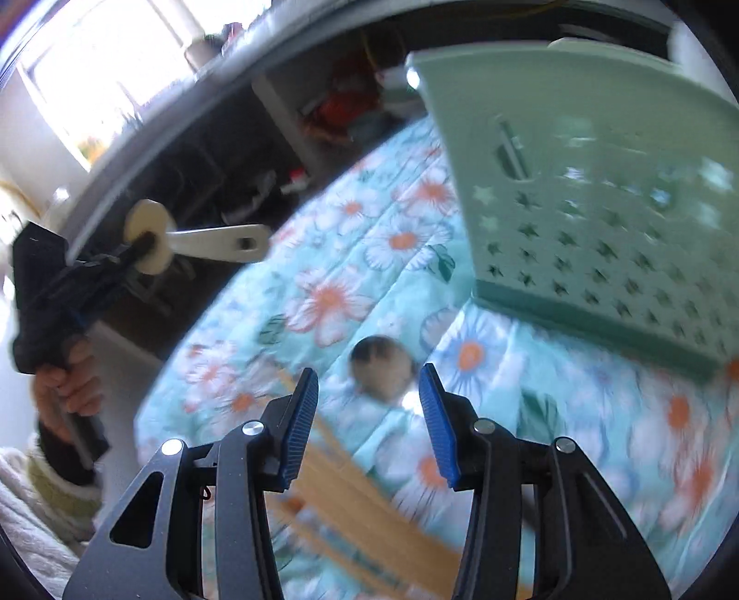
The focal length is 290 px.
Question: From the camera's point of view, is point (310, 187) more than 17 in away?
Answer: Yes

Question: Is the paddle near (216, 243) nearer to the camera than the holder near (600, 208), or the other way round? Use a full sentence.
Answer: The holder near (600, 208) and the paddle near (216, 243) differ in depth, and the closer of them is the holder.

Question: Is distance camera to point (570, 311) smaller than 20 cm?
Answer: Yes

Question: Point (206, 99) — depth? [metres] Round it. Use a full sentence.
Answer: Looking through the camera, point (206, 99) is about 0.63 m away.

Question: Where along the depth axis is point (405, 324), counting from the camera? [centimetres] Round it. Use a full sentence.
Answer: The camera is separated from point (405, 324) by 17 cm.

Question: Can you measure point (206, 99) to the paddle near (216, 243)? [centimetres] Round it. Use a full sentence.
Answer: The distance of point (206, 99) from the paddle near (216, 243) is about 95 cm.

